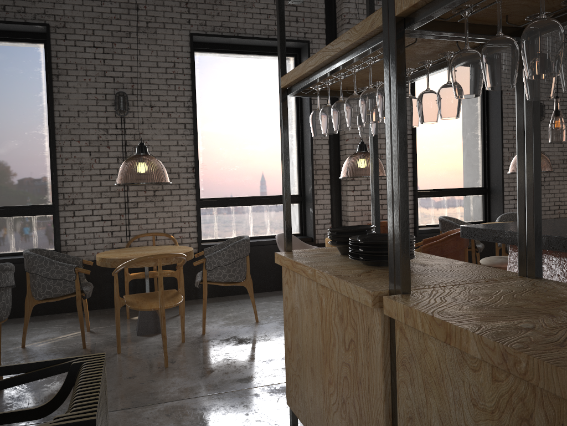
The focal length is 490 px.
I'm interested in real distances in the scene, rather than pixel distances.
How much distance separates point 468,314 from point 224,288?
5199 mm

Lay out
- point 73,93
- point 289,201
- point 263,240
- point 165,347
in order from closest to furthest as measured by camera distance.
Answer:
1. point 289,201
2. point 165,347
3. point 73,93
4. point 263,240

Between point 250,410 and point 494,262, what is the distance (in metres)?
2.10

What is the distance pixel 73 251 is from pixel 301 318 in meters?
4.18

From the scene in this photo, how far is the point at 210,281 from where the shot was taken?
4.88 metres

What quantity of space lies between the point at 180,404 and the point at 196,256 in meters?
2.19

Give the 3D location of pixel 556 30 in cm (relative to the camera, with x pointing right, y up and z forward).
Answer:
(67, 42, 120)

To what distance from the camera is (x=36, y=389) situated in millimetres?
3563

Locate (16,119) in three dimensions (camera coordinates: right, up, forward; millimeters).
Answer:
(-3182, 994, 5860)

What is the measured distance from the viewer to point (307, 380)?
249 centimetres

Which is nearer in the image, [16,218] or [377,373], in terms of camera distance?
[377,373]

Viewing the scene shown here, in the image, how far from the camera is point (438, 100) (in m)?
2.04

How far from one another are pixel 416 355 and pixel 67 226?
5.19m

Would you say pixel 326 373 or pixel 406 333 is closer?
pixel 406 333

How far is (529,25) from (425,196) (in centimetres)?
660

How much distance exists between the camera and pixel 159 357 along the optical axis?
13.6 ft

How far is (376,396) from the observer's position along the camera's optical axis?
1803mm

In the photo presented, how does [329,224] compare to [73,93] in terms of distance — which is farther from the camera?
[329,224]

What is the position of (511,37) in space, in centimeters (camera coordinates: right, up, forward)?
(63, 45, 135)

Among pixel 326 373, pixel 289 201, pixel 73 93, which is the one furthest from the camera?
pixel 73 93

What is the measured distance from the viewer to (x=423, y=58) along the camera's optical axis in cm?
222

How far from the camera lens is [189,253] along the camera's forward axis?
481cm

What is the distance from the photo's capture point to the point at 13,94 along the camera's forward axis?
5.84 meters
